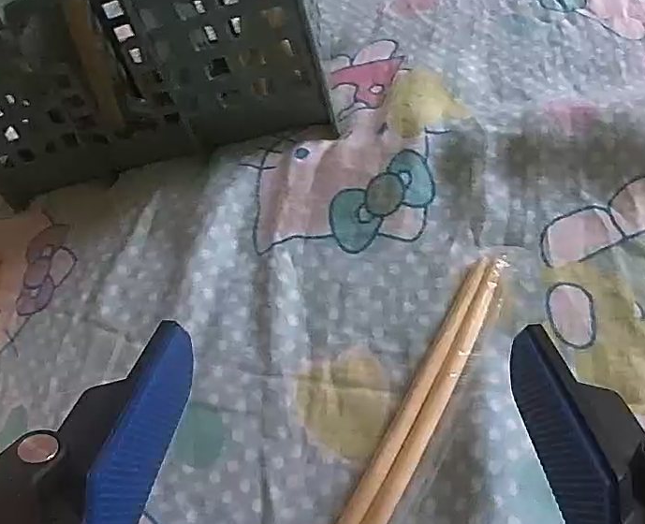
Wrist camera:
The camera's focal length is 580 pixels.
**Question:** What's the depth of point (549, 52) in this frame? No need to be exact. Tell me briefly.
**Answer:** Around 22 cm.

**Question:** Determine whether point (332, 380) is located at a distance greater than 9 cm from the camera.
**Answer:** yes

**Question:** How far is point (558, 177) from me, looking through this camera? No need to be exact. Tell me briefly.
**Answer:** Depth: 18 cm.

